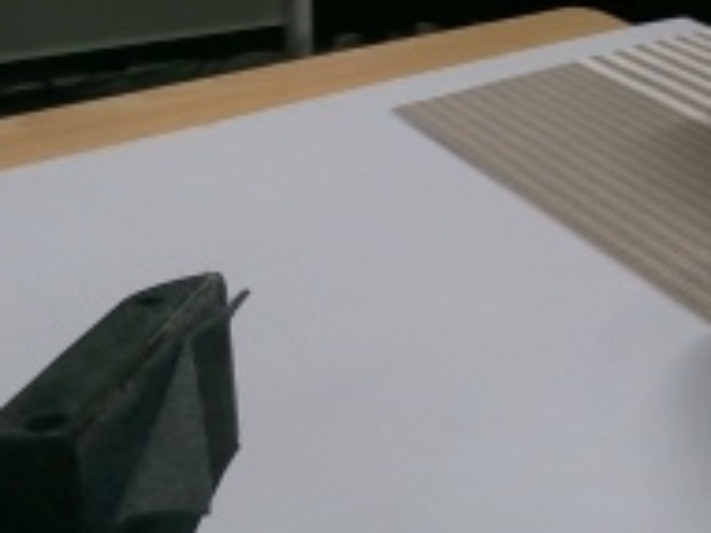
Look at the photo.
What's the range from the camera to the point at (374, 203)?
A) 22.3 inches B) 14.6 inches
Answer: B
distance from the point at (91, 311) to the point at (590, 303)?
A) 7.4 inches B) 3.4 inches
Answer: A
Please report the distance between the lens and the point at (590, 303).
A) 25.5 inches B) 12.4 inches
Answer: B
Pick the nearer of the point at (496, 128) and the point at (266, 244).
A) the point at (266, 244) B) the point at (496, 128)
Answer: A
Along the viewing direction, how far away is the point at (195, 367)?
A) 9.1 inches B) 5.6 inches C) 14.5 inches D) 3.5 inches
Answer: D
